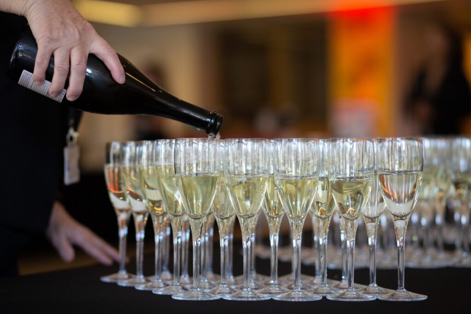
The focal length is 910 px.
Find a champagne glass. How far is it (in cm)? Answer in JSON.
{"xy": [400, 197], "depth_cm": 114.5}
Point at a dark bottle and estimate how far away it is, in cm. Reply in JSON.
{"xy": [113, 91], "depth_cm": 127.0}
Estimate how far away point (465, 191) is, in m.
1.440
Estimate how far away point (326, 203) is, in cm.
116.3
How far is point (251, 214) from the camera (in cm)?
114.9
